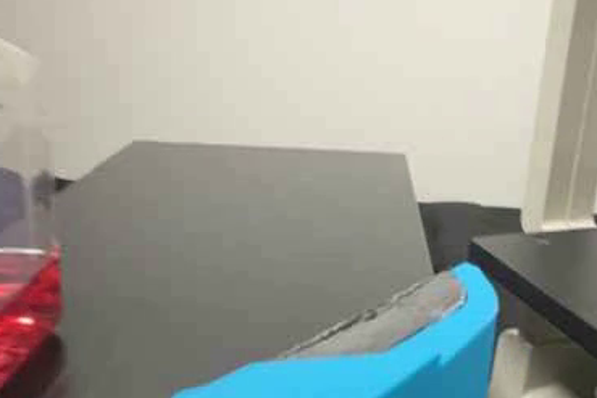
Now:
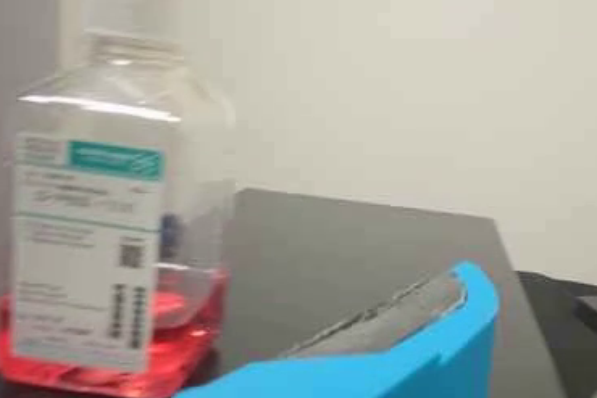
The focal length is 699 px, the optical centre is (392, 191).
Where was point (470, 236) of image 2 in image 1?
[381, 178]
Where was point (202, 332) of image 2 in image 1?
[26, 326]
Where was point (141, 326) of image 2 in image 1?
out of view
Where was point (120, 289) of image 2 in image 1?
out of view
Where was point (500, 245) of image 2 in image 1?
[410, 182]
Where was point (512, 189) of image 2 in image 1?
[434, 118]
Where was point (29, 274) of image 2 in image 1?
out of view
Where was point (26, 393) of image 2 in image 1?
out of view
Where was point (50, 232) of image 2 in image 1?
out of view
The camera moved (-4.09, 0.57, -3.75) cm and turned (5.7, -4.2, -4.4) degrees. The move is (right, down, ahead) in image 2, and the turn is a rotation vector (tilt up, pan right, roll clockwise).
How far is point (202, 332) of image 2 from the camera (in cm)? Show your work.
Match in image 1: (26, 326)
Lens distortion: small
With the camera's turn undone = (26, 326) rotated by (-5.7, 4.2, 4.4) degrees = (70, 367)
Parallax in x = 70 - 202 = -132 px
Pixels from centre = 70 - 392 = -322 px
Depth = (focal length * move right - pixels from centre * move ahead) / parallax = (699 * (-4.09) - (-322) * (-3.75)) / (-132) = (-2858.91 - 1207.5) / (-132) = -4066.41 / (-132) = 30.8 cm
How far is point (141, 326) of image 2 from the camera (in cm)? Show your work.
Match in image 1: out of view, so can't triangulate
Depth ≈ 27.7 cm
